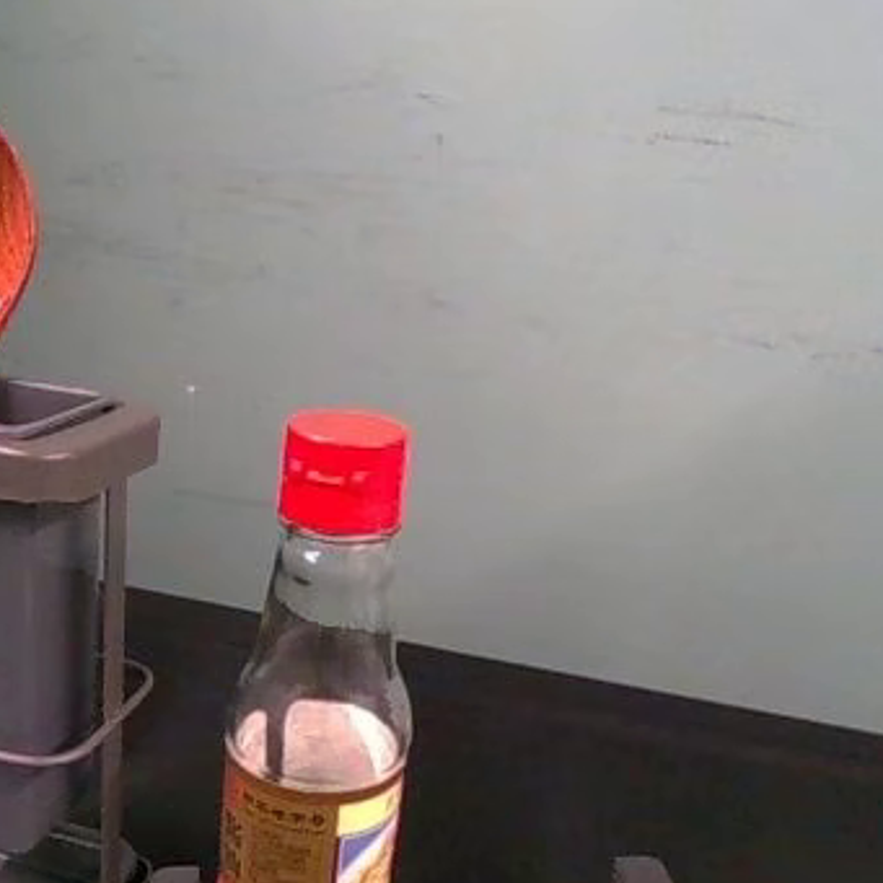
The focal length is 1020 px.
width across the cap seen at (345, 469)	0.03 metres
